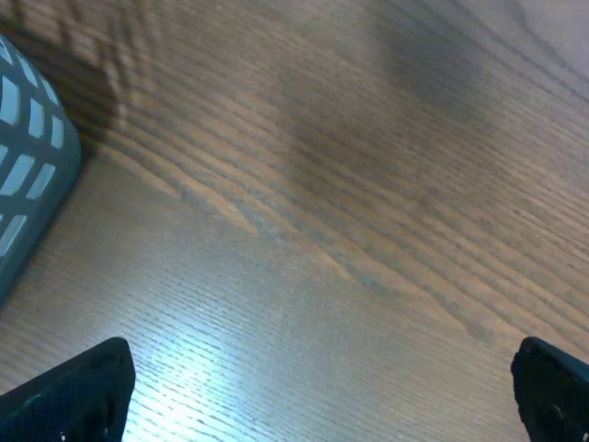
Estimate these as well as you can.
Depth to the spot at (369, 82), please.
28.7 centimetres
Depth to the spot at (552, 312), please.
27.6 centimetres
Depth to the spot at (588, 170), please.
28.5 centimetres
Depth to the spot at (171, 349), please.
27.0 centimetres
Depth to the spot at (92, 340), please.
26.9 centimetres
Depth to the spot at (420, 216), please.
28.0 centimetres
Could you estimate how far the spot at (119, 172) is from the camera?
27.8 centimetres
